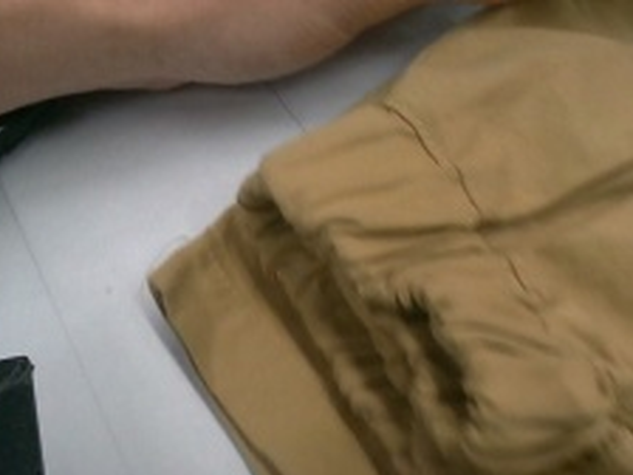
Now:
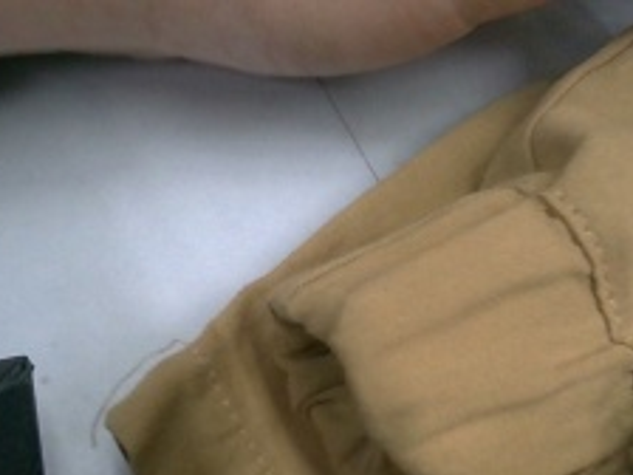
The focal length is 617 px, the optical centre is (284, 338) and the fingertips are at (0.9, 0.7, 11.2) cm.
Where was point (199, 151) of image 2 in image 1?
[196, 142]
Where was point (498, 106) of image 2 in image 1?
[384, 82]
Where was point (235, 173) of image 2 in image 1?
[221, 152]
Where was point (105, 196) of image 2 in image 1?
[138, 177]
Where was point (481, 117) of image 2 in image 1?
[375, 92]
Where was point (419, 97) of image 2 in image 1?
[339, 90]
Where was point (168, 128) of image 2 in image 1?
[175, 131]
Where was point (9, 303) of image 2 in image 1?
[83, 249]
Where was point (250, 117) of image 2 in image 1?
[228, 117]
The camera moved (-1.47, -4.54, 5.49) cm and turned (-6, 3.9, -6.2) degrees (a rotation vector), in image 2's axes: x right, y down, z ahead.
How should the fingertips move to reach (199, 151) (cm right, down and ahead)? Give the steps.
Same point in image 1: (196, 142)
Lens distortion: small
Corrected for the turn = (196, 142) rotated by (6, -3.9, 6.2) degrees = (175, 54)
Disparity in y = 54 − 151 = -97 px
Pixels from centre = 54 − 338 = -284 px
Depth = (focal length × move down − pixels from centre × move ahead) / disparity = (617 × (-4.54) − (-284) × 5.49) / (-97) = (-2801.18 − (-1559.16)) / (-97) = -1242.02 / (-97) = 12.8 cm
Right of the camera = (x − centre x) × depth / focal length = (199 − 284) × 12.8 / 617 = -1.8 cm
Down from the camera = (y − centre y) × depth / focal length = (151 − 338) × 12.8 / 617 = -3.9 cm
Offset = (right, down, depth) − fingertips = (-1.8, -3.9, 12.8) − (0.9, 0.7, 11.2) = (-2.7, -4.6, 1.6) cm
Between the fingers? no
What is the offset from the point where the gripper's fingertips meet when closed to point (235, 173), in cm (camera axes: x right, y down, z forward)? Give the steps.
Same point in image 1: (221, 152)
Lens distortion: small
Corrected for the turn = (221, 152) rotated by (6, -3.9, 6.2) degrees = (200, 69)
Disparity in y = 69 − 173 = -104 px
Pixels from centre = 69 − 338 = -269 px
Depth = (focal length × move down − pixels from centre × move ahead) / disparity = (617 × (-4.54) − (-269) × 5.49) / (-104) = (-2801.18 − (-1476.81)) / (-104) = -1324.37 / (-104) = 12.7 cm
Right of the camera = (x − centre x) × depth / focal length = (235 − 284) × 12.7 / 617 = -1.0 cm
Down from the camera = (y − centre y) × depth / focal length = (173 − 338) × 12.7 / 617 = -3.4 cm
Offset = (right, down, depth) − fingertips = (-1.0, -3.4, 12.7) − (0.9, 0.7, 11.2) = (-1.9, -4.1, 1.5) cm
Between the fingers? no
